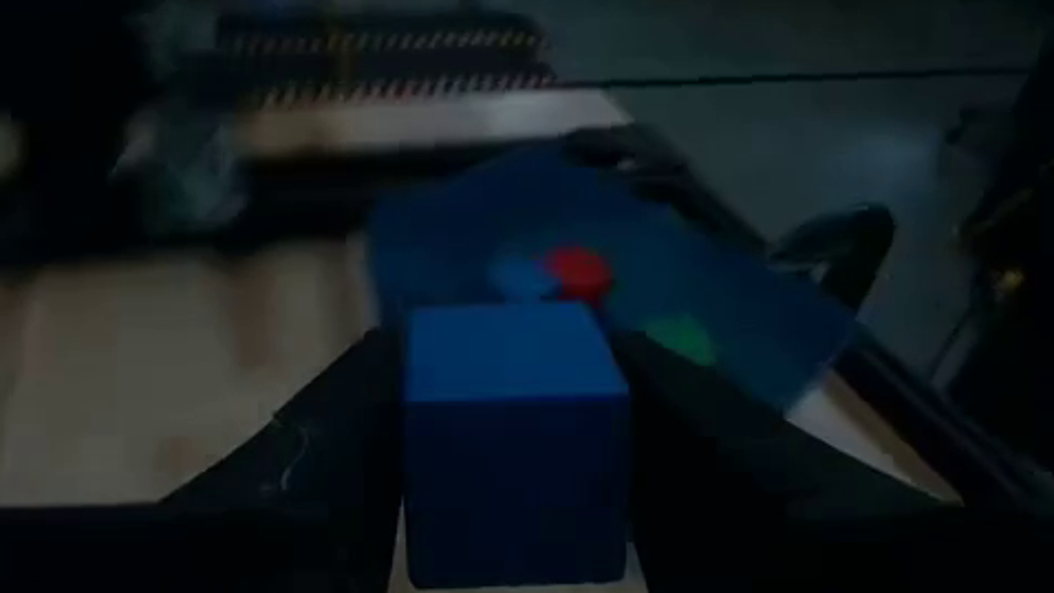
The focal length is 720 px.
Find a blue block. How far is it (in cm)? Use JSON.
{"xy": [514, 384], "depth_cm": 8.5}
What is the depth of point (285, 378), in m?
0.33
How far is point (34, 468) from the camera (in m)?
0.28
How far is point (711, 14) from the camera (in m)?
3.68
